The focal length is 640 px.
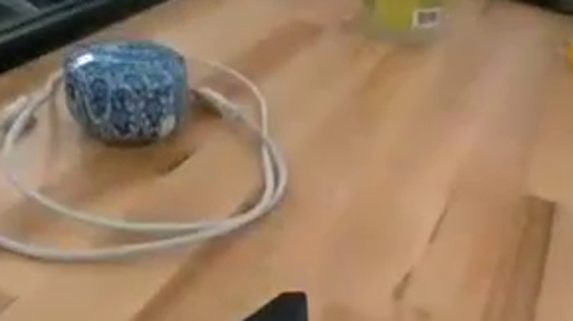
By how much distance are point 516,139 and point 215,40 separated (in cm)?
24.3

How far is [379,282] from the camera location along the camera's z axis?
0.960 feet

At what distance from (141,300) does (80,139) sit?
0.445 ft

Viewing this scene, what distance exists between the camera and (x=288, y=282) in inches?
11.40

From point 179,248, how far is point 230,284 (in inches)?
1.33

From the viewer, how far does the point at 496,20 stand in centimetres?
63.2

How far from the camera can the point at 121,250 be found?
0.978 feet

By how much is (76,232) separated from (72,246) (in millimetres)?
10

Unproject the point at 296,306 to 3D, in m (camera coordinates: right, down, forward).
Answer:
(0.002, 0.022, 0.098)

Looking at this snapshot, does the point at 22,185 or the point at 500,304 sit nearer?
the point at 500,304

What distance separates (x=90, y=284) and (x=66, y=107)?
6.22 inches

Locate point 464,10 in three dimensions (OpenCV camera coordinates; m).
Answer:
(0.182, -0.152, 0.646)

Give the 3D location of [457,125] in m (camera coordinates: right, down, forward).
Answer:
(0.117, -0.024, 0.432)

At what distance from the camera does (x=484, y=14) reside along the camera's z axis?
64.1cm

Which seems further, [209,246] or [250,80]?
[250,80]

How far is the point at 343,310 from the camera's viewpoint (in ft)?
0.907

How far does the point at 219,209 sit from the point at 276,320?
0.244 metres

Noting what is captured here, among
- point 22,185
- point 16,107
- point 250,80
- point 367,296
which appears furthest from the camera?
point 250,80

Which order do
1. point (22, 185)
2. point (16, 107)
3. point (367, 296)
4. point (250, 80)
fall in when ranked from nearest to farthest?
point (367, 296)
point (22, 185)
point (16, 107)
point (250, 80)

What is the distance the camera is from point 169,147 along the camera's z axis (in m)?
0.381

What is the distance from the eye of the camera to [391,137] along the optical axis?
16.21 inches

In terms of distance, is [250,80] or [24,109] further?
[250,80]

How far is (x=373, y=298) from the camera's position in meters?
0.283
